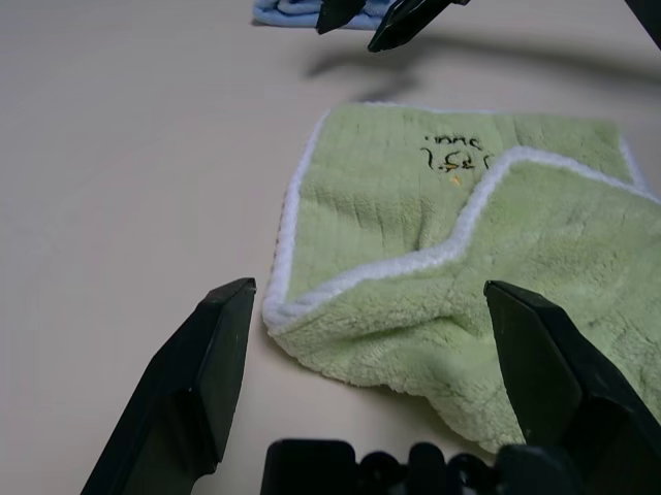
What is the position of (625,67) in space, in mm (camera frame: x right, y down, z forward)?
(291, -186, 396)

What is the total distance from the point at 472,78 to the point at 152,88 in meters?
0.30

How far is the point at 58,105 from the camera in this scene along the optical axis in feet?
1.14

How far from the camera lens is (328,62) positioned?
40.1 cm

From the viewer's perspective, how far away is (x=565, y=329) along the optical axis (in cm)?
8.6

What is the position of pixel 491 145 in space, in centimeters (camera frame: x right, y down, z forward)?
(11.5, -7.8, 29.2)

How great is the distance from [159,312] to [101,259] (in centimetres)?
5.7

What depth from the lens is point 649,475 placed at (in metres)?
0.06

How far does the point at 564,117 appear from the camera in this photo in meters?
0.32

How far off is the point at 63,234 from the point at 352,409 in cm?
20.1

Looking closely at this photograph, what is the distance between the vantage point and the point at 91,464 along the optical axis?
0.15 m

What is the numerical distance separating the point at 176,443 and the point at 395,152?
25.1cm

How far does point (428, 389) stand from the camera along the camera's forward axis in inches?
6.62

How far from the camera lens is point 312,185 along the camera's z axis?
260mm

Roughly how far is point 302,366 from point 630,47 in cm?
49.2

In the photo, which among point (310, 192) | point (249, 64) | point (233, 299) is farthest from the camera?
point (249, 64)

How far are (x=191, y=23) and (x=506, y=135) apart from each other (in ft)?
1.30

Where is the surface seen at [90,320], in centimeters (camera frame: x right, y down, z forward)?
(-12.2, 3.4, 20.0)

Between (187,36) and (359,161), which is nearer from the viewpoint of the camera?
(359,161)

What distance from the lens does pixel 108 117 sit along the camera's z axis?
0.33 meters

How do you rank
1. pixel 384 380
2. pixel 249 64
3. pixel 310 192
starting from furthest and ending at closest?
pixel 249 64 → pixel 310 192 → pixel 384 380

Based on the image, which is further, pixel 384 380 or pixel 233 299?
pixel 384 380

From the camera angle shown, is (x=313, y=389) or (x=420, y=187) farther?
(x=420, y=187)
